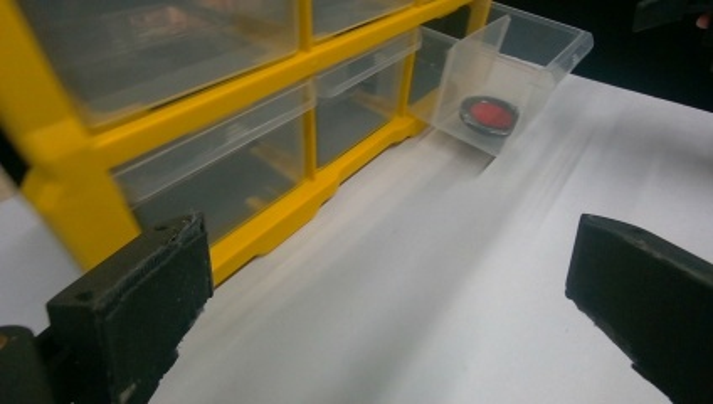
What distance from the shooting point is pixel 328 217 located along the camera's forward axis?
0.283m

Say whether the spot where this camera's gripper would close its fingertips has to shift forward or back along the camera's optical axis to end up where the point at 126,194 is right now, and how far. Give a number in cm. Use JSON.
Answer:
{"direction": "forward", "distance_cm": 3.7}

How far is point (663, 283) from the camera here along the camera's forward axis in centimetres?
6.6

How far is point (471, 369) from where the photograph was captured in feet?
0.677

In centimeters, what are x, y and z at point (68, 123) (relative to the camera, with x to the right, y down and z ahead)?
(-9.7, -2.6, 12.2)

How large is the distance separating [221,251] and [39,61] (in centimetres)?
13.7

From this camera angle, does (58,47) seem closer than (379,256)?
Yes

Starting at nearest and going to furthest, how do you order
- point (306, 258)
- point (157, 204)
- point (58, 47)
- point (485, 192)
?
point (58, 47)
point (157, 204)
point (306, 258)
point (485, 192)

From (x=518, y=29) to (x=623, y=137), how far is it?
0.542 ft

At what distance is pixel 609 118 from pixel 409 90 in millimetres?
255

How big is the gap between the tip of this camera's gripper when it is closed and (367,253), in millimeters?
150

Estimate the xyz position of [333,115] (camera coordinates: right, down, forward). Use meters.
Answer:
(-0.017, -0.063, 0.265)

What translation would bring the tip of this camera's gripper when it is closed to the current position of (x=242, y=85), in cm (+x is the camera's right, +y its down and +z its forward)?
(-6.5, -6.4, 6.3)

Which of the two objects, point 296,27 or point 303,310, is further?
point 303,310

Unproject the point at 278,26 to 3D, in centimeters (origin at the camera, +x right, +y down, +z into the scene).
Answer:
(-4.0, -8.9, 18.4)

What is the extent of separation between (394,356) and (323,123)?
0.159m

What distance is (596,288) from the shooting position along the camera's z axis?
79 millimetres

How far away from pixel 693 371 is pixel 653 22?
1.241 ft

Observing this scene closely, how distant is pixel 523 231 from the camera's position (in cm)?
28.4

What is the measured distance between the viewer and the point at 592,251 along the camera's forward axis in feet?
0.259

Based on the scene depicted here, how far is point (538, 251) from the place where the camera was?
27.0cm

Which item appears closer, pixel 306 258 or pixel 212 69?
pixel 212 69

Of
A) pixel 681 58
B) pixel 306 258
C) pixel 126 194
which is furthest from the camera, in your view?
pixel 681 58

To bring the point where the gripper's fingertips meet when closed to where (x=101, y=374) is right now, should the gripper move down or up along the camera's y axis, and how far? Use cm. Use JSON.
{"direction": "down", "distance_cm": 1.8}

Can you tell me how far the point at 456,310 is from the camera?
0.762 ft

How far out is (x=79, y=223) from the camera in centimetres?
13.7

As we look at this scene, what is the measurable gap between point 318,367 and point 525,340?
0.125m
